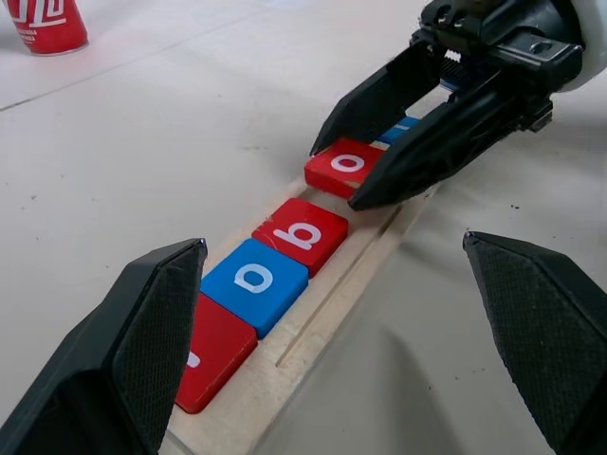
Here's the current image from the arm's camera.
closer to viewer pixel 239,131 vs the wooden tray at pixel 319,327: The wooden tray at pixel 319,327.
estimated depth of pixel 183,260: 9 cm.
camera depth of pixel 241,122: 25 cm.
